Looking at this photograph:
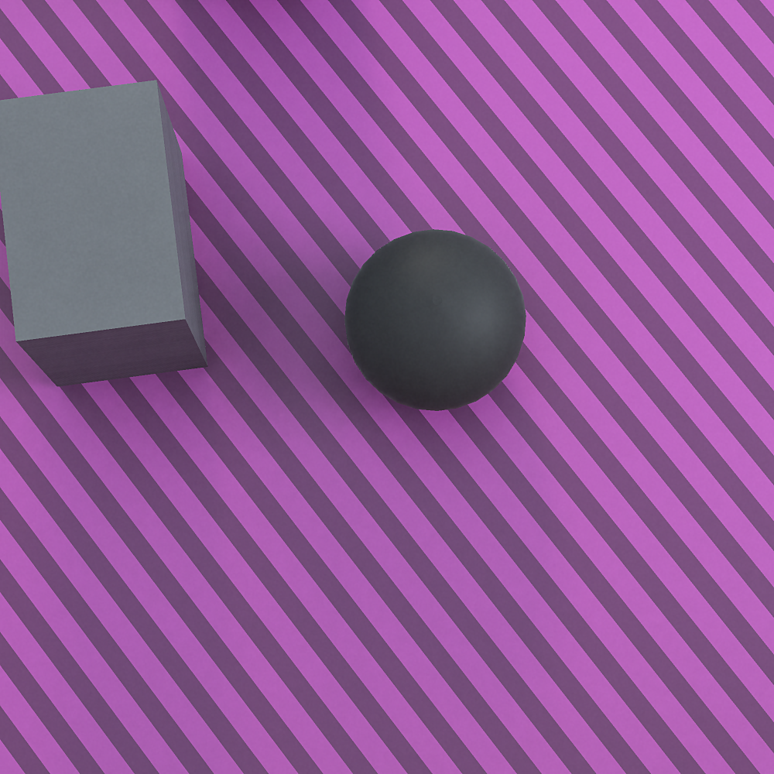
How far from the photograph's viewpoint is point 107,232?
17.65 inches

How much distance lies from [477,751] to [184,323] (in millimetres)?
126

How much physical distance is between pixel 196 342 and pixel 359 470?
0.055 metres

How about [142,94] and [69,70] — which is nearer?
[142,94]

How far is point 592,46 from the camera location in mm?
515

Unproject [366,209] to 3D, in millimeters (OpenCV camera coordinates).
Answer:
(-5, -44, 507)

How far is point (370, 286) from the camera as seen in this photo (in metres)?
0.468

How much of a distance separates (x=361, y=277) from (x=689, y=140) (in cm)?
9.7

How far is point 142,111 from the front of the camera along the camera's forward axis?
0.453m

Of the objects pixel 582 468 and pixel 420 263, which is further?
pixel 582 468

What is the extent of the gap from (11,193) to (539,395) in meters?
0.138

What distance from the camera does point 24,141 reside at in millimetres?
452

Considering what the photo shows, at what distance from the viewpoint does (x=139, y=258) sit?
44.7 centimetres

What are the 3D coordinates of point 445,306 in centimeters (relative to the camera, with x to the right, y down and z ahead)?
(1.3, -1.8, 45.9)

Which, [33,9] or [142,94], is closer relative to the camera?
[142,94]

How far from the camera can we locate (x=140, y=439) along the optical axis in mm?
497

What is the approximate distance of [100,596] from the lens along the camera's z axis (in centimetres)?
49.1
